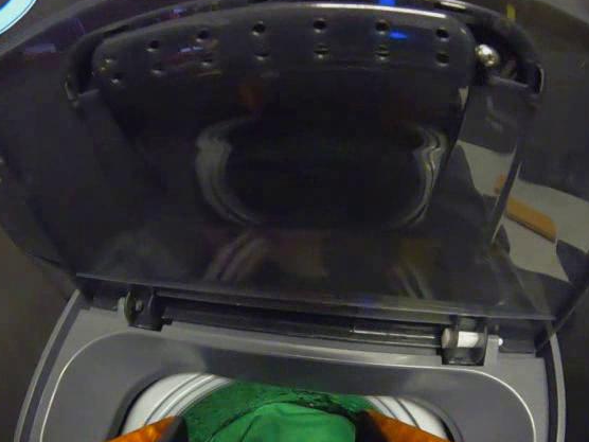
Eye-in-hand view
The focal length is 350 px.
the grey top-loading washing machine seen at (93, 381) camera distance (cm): 23
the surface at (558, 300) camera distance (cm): 17
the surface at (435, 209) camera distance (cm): 15
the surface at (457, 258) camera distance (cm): 17
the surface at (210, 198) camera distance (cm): 17
